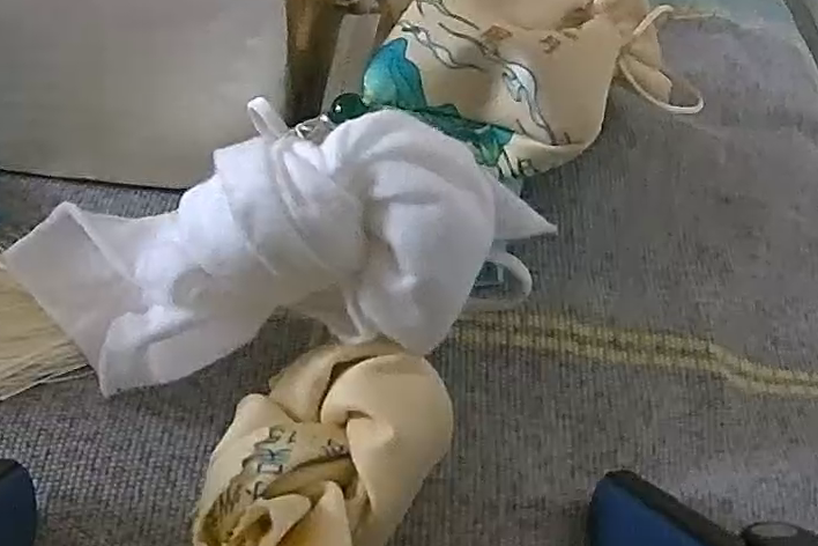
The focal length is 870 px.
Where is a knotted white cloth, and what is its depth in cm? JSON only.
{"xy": [321, 235], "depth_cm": 13.7}
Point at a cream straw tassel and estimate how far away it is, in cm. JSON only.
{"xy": [12, 329], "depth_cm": 17.2}
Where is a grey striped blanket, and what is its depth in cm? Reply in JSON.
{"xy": [693, 294], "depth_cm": 18.8}
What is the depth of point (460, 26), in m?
0.164
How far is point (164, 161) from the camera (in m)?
0.201
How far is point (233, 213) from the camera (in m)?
0.137
